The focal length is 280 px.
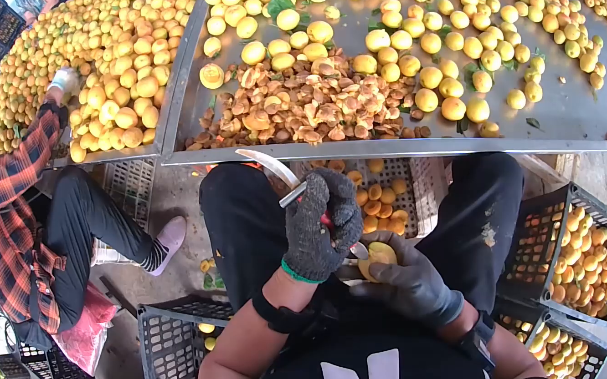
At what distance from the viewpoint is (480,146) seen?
41.8 cm

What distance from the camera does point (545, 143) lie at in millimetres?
389

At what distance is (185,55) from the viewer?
546 millimetres

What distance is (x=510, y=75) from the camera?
47.5 centimetres

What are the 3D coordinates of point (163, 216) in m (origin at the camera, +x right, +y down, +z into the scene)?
(-0.518, 0.106, 0.941)

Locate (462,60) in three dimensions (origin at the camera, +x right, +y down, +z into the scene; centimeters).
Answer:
(35.4, -28.4, 50.3)

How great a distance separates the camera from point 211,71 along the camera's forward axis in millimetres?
526

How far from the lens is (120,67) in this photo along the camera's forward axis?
50.3cm

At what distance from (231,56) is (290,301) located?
0.60 metres

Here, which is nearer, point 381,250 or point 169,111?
point 381,250

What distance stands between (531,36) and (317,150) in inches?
27.34

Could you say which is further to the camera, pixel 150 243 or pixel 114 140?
pixel 150 243

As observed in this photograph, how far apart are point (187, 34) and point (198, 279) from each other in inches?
29.68

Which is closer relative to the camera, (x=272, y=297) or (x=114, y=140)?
(x=272, y=297)

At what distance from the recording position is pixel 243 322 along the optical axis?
1.031 ft

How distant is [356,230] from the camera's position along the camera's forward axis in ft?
0.97

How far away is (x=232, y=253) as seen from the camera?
41.7 centimetres

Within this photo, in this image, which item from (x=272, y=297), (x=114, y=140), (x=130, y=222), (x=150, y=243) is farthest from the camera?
(x=150, y=243)

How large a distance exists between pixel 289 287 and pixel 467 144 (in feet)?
1.23

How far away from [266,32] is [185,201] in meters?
0.63

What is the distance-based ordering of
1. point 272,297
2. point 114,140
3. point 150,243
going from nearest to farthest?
1. point 272,297
2. point 114,140
3. point 150,243

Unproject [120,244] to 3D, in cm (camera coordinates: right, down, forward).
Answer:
(-53.8, 17.0, 68.4)

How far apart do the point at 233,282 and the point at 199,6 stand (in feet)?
2.17
